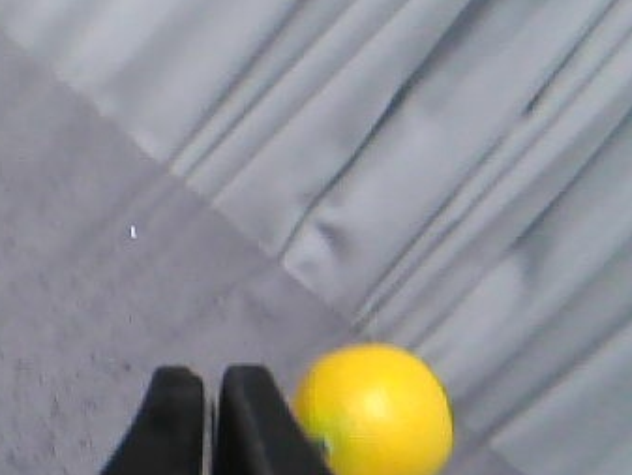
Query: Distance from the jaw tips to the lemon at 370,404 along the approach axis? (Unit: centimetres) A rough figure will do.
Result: Close to 22 cm.
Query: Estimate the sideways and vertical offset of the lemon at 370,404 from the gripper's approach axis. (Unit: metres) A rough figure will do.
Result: You'd move 0.07 m to the right and 0.15 m down.
